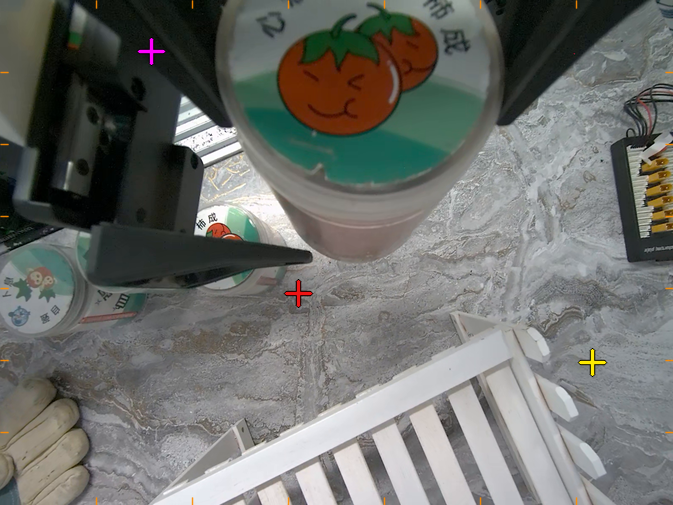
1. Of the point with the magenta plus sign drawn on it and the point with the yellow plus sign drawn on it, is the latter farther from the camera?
yes
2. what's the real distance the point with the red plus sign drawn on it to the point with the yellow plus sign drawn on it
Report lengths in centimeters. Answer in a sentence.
The distance from the point with the red plus sign drawn on it to the point with the yellow plus sign drawn on it is 36.1 cm.
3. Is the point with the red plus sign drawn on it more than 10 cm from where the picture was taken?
yes
